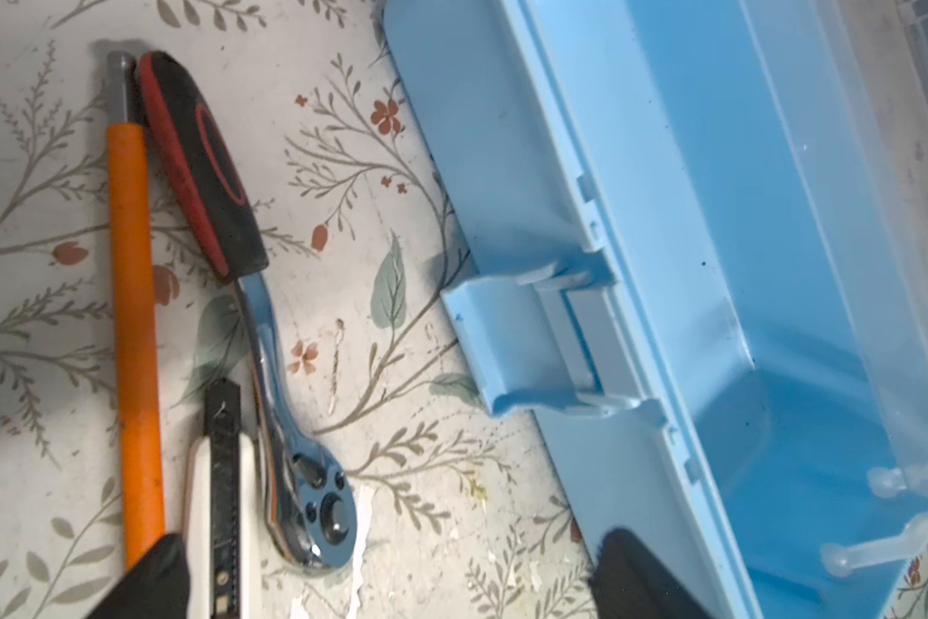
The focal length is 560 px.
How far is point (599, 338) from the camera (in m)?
0.157
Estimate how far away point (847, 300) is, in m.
0.201
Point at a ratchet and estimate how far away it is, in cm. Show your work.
Position in the image: (312, 518)
Edges: (177, 63), (327, 569)
Size in pixels = √((327 - 177)² + (569 - 63)²) = 528 px
True size ≈ 14.1 cm
Depth = focal length × true size / size in pixels = 560 × 14.1 / 528 = 15.0 cm
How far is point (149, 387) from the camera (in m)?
0.153
